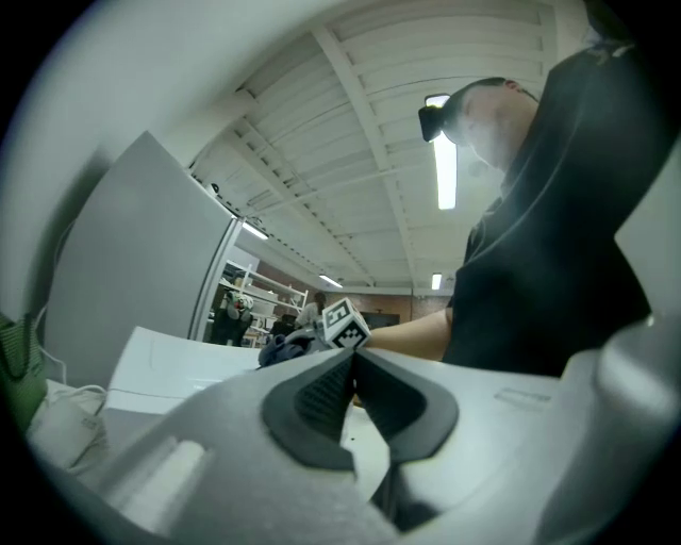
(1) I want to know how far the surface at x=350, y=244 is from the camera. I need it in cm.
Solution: 346.8 centimeters
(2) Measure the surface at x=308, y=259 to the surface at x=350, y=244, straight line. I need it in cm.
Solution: 150.0 centimeters
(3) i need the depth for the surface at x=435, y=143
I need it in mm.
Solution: 950 millimeters
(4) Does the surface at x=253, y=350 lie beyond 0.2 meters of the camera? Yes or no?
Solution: yes
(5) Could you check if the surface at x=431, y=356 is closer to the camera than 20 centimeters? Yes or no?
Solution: no
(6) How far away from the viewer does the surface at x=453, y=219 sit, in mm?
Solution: 2180 millimeters
